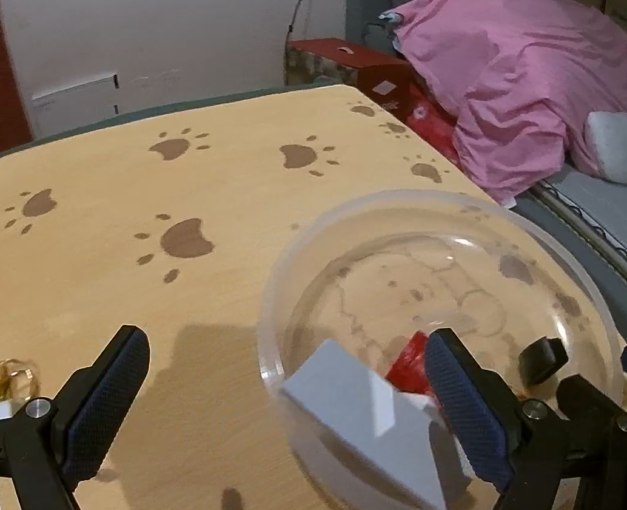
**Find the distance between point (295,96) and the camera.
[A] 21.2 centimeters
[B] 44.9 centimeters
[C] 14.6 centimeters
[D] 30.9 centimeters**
[B] 44.9 centimeters

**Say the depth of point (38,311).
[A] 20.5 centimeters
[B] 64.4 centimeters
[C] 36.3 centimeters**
[A] 20.5 centimeters

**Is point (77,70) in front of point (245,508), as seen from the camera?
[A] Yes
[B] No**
[B] No

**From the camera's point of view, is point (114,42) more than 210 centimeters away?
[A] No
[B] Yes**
[A] No

